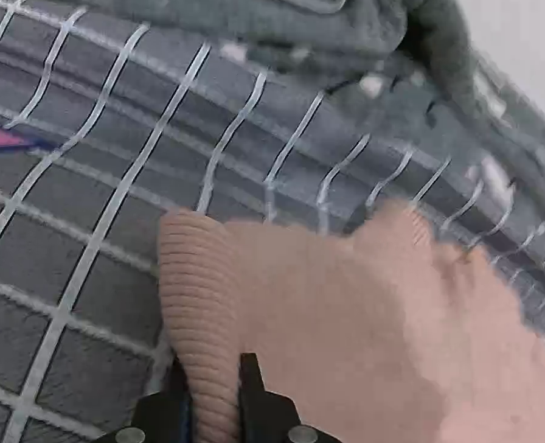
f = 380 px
What's the camera's distance to the surface at (193, 434)? (in cm) Roughly is fine.
=> 9 cm.
What's the camera's distance to the surface at (306, 2)? (in cm) Roughly is fine.
=> 27 cm.
What's the camera's distance to the surface at (345, 256)? (in cm) Roughly is fine.
=> 22 cm.
What's the camera's distance to the surface at (373, 134)? (in cm) Roughly is fine.
=> 27 cm.
